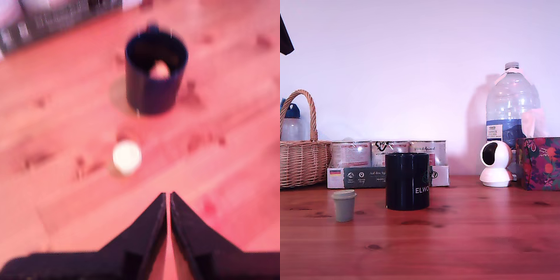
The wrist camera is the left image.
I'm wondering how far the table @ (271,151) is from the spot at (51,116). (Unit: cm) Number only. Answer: 33.7
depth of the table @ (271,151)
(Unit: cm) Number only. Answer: 39.6
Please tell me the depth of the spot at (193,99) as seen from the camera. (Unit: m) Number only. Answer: 0.428
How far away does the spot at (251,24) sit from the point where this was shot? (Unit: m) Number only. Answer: 0.501
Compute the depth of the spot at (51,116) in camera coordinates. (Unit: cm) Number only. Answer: 40.3
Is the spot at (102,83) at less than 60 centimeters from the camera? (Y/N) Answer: Y
